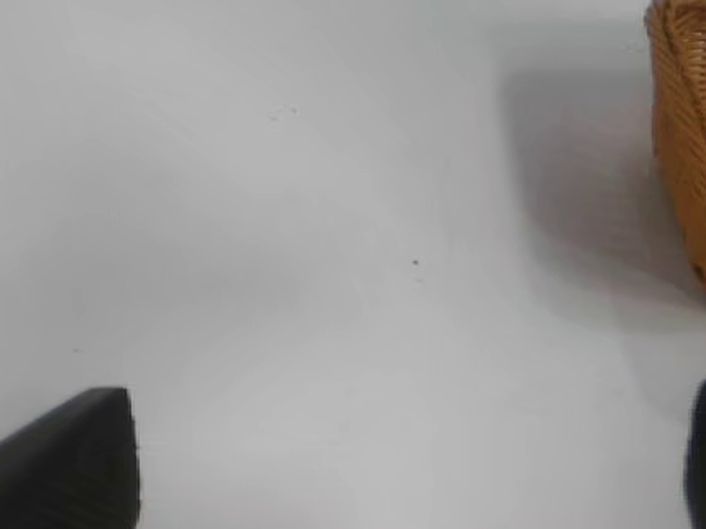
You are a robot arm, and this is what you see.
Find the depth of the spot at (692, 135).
Close to 41.2 centimetres.
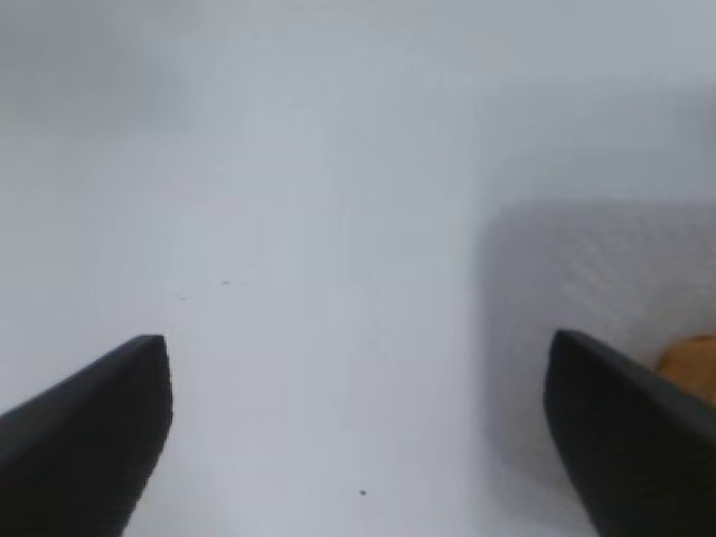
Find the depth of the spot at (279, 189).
Close to 29.2 centimetres.
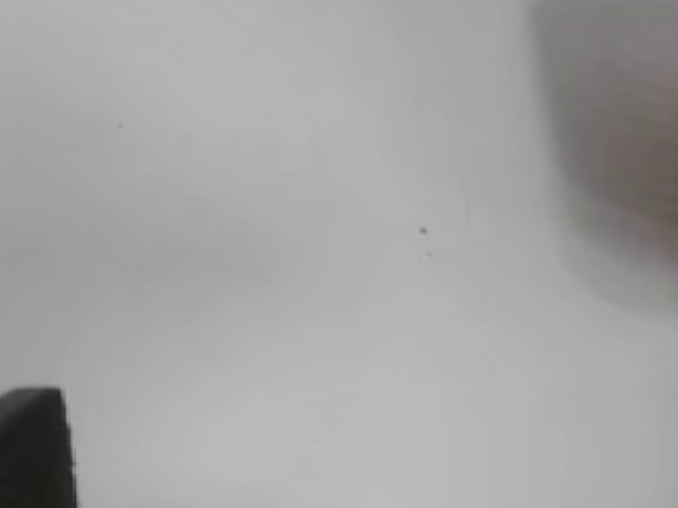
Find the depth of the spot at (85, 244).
Close to 44.8 centimetres.
